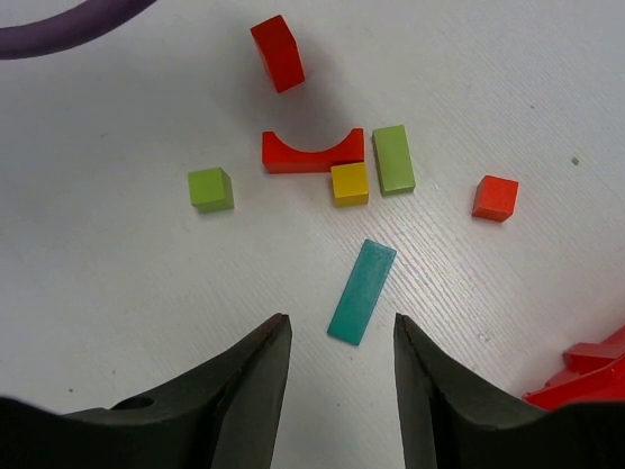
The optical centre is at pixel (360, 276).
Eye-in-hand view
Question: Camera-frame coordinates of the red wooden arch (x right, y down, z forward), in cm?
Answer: -3.9, -8.4, 32.5

